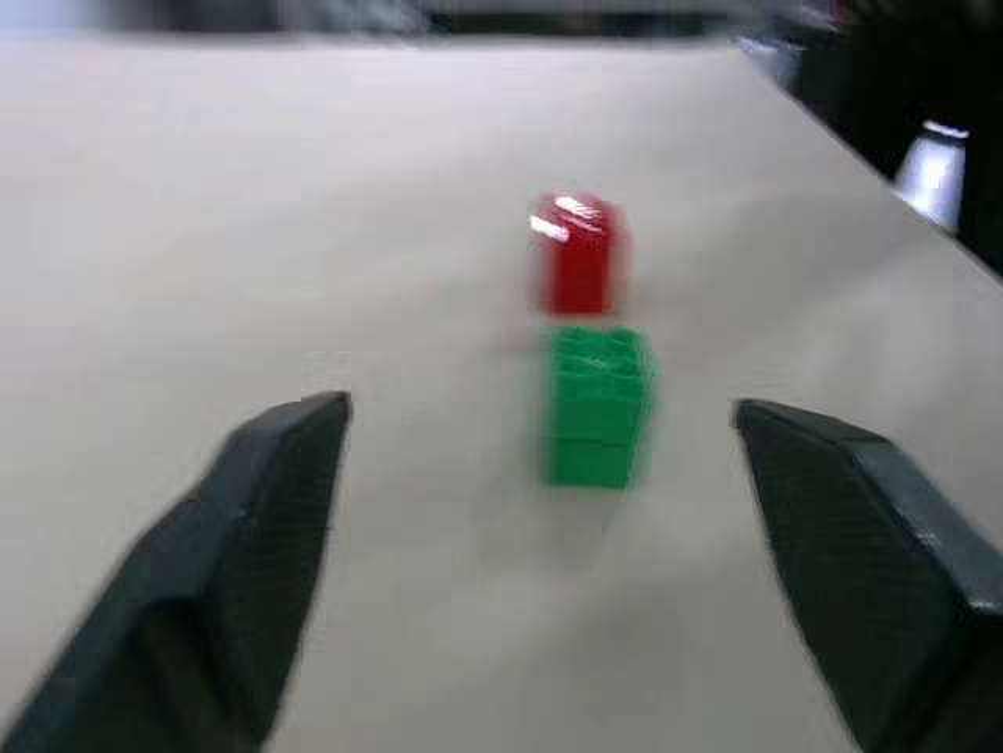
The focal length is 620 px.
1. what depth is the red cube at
around 9.5 inches
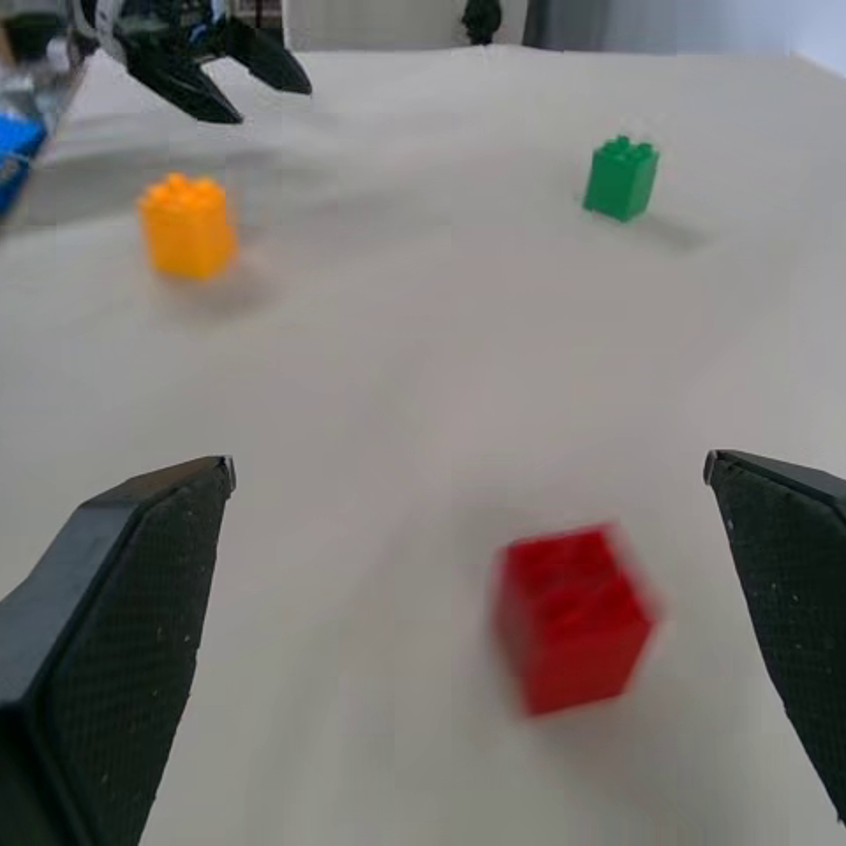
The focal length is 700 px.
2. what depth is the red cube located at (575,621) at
around 6.5 inches
